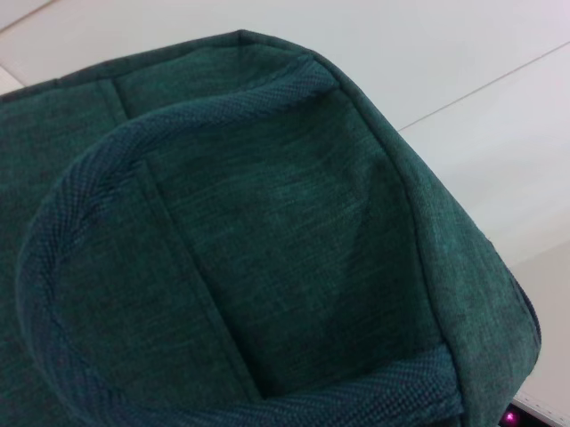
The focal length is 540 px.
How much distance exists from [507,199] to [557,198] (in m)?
0.200

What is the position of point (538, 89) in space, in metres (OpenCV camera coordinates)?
(0.340, -0.167, 0.719)

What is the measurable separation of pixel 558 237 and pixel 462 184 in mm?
770

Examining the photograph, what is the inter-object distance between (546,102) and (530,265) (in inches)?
36.68

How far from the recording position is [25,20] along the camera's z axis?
0.367 meters

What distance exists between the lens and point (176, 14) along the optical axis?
41.2 centimetres

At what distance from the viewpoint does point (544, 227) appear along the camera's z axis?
52.17 inches

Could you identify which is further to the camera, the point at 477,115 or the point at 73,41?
the point at 477,115

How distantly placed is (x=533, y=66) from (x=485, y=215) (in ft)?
1.476

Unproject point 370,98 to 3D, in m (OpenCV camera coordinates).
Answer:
(0.100, -0.129, 0.595)

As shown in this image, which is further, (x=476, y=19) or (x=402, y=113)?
(x=402, y=113)

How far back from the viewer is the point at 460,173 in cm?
85.0

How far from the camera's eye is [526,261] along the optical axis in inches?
62.06

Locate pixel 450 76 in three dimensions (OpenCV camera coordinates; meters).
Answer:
(0.192, -0.158, 0.616)

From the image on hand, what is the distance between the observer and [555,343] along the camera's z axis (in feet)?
4.853

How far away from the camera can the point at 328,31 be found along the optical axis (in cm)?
48.6

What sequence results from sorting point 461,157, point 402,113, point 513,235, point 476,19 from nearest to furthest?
point 476,19 → point 402,113 → point 461,157 → point 513,235

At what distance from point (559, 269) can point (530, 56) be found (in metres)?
1.083

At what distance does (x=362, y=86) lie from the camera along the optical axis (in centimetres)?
57.2

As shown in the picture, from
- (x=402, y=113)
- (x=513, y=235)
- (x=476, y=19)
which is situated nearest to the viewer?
(x=476, y=19)

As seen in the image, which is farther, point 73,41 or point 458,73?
point 458,73

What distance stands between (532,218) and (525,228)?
52 mm

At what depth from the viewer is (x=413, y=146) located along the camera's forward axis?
0.718 metres
